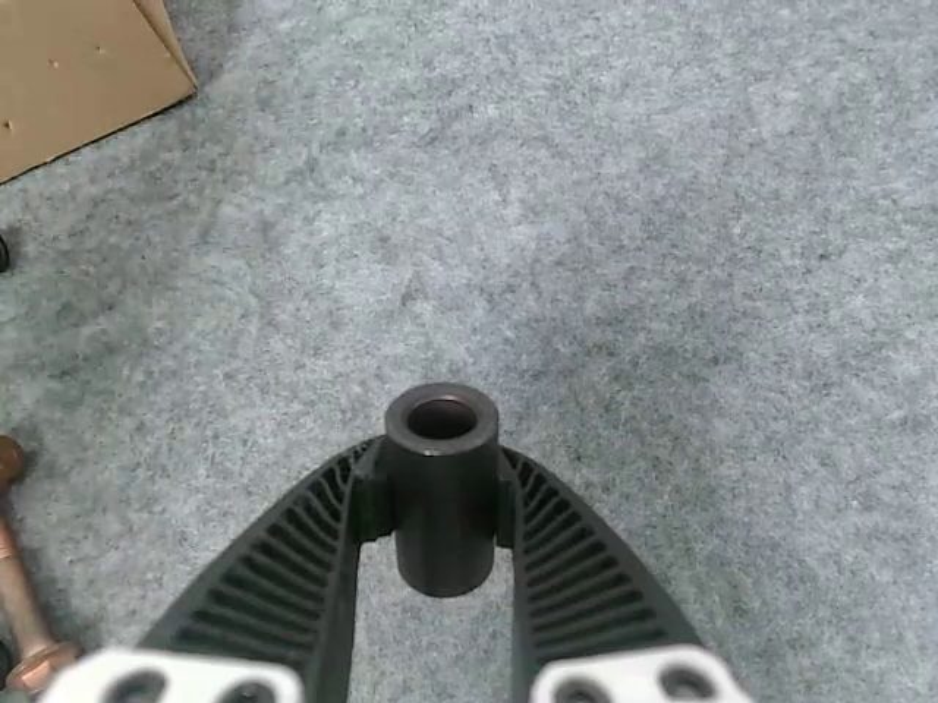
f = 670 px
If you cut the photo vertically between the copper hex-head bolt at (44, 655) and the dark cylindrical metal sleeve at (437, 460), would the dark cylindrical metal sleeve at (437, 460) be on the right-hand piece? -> yes
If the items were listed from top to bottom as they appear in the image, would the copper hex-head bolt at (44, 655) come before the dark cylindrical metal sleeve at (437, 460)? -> no
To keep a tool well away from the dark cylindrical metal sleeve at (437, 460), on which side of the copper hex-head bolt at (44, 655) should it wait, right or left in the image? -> left
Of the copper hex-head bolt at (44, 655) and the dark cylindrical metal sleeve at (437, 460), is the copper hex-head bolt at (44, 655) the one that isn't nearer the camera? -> yes
